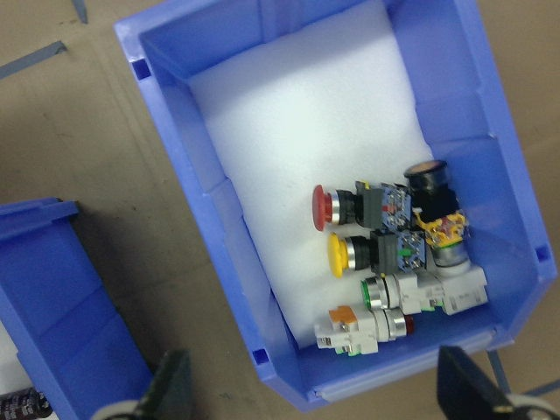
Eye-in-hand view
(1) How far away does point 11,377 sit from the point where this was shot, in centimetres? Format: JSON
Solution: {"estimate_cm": 36.0}
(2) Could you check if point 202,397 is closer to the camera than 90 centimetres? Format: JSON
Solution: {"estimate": true}
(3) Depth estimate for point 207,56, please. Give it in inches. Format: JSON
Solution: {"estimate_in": 12.0}
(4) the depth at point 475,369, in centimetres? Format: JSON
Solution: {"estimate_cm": 12.5}
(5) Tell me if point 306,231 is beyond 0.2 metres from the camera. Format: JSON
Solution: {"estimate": true}
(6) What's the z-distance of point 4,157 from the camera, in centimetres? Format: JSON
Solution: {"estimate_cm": 35.4}
